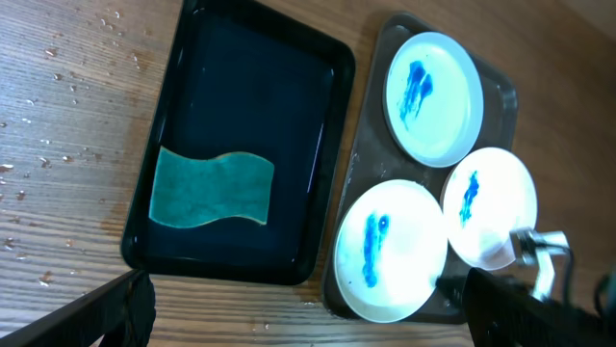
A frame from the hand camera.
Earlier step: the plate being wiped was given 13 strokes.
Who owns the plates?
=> I can't tell from the photo who owns the plates.
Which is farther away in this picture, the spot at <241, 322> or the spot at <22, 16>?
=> The spot at <241, 322>
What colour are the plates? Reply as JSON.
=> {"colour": "white"}
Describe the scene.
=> Two dark trays sit on a wet wooden surface. One holds a green, wavy-edged piece that looks like a sponge, and the other holds three white plates with blue smears. Dark gripper parts show at the bottom corners.
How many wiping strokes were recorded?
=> The earlier step recorded 13 strokes.
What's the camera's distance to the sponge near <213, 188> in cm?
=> About 29.7 cm
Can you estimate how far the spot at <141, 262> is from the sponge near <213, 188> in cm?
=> About 9.9 cm
